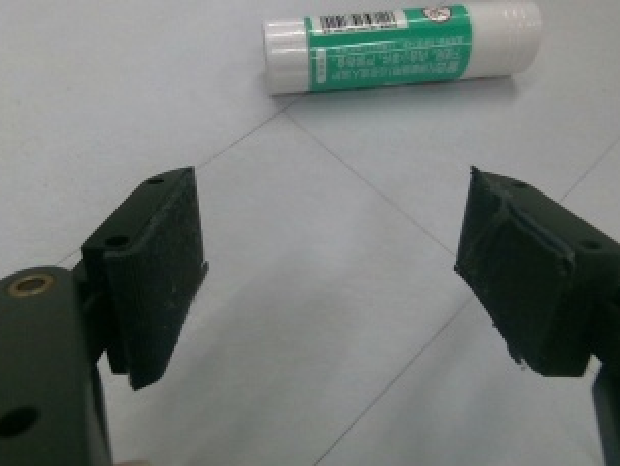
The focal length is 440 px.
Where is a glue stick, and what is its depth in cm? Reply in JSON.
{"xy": [442, 43], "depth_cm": 15.0}
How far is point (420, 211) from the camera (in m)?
0.144
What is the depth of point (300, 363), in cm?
12.1
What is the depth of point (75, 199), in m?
0.144
